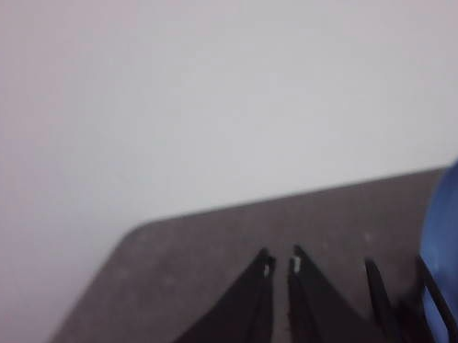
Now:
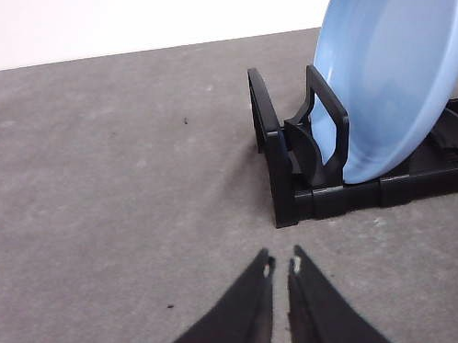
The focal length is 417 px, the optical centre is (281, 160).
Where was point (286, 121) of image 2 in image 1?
[401, 299]
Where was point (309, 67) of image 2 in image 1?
[417, 258]
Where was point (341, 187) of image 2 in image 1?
out of view
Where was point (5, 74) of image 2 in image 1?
[160, 223]
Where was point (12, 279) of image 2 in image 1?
out of view
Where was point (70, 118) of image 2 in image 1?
[216, 275]
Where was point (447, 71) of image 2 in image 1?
out of view
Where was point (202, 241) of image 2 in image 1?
out of view
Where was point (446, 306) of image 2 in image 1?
out of view
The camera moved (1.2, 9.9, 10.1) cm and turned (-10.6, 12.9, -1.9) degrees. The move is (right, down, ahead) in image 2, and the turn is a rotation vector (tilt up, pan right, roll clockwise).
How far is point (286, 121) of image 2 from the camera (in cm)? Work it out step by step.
In image 1: (401, 299)
Lens distortion: small
Corrected for the turn = (401, 299) rotated by (10.6, -12.9, 1.9) degrees = (298, 216)
Parallax in y = 216 - 121 = 95 px
Pixels from centre = 216 - 160 = 56 px
Depth = (focal length · move down - pixels from centre · move ahead) / parallax = (417 · 9.9 - 56 · 10.1) / 95 = (4128.3 - 565.6) / 95 = 3562.7 / 95 = 37.5 cm
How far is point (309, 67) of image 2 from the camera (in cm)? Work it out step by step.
In image 1: (417, 258)
Lens distortion: small
Corrected for the turn = (417, 258) rotated by (10.6, -12.9, 1.9) degrees = (315, 179)
Parallax in y = 179 - 67 = 112 px
Pixels from centre = 179 - 160 = 19 px
Depth = (focal length · move down - pixels from centre · move ahead) / parallax = (417 · 9.9 - 19 · 10.1) / 112 = (4128.3 - 191.9) / 112 = 3936.4 / 112 = 35.1 cm
